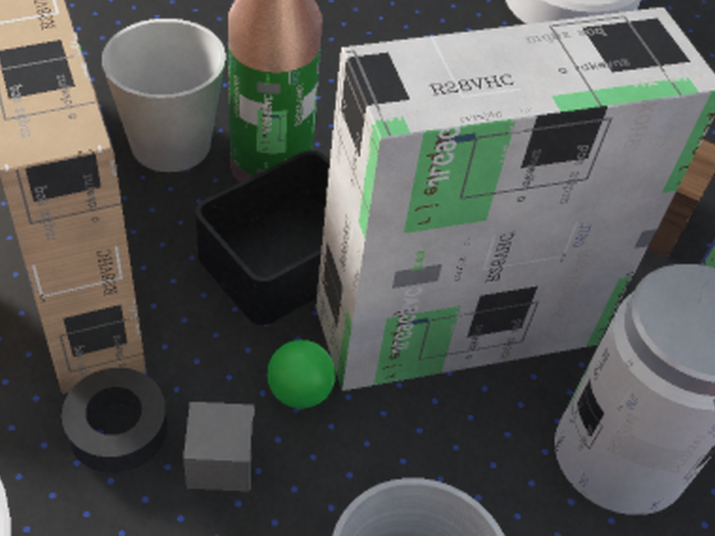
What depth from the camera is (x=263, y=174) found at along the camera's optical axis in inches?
24.72

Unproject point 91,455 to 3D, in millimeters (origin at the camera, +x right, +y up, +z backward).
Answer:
(-147, -104, -518)

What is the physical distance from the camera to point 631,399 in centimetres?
47.4

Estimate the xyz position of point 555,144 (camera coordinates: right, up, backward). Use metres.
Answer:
(0.091, 0.057, -0.458)

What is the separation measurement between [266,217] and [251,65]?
0.112 meters

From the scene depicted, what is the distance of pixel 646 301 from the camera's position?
46.8 cm

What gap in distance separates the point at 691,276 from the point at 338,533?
209mm

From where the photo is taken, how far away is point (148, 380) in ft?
1.805

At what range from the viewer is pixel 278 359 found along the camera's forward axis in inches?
21.65

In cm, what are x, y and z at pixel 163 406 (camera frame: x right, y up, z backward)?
(-11.1, -7.9, -54.0)

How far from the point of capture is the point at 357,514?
1.487 ft

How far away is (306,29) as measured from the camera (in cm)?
58.6

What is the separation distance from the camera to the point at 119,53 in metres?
0.657

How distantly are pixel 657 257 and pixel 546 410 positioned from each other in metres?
0.155

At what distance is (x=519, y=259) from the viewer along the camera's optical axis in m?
0.523
